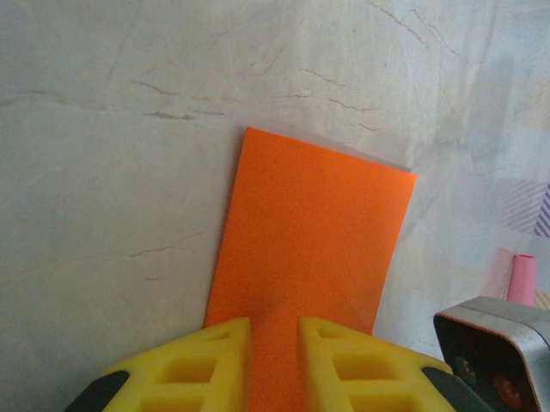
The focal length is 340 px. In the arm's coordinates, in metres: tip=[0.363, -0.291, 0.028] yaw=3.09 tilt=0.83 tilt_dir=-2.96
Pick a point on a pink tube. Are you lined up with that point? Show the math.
Pink tube: pixel (524, 269)
Going straight down, the gripper lands at: (261, 327)
Gap right in the picture ≈ 0.417 m
Gap up in the picture ≈ -0.128 m, ignoring height (the point only appears above the landing spot because of the viewpoint)
Picture right, in the arm's axes = (cos(yaw), sin(yaw)) = (cos(3.09), sin(3.09)) = (-0.999, 0.052)
Picture up, in the arm's axes = (-sin(yaw), cos(yaw)) = (-0.052, -0.999)
Move = gap right · picture right + gap up · picture up = 0.417 · (-0.999, 0.052) + (-0.128) · (-0.052, -0.999) = (-0.410, 0.150) m
Goal = tip + move = (0.363, -0.291) + (-0.410, 0.150) = (-0.047, -0.141) m
Distance to move = √((-0.410)² + 0.150²) = 0.437 m
Lined up (within 0.02 m)? 0.437 ≥ 0.02, so no
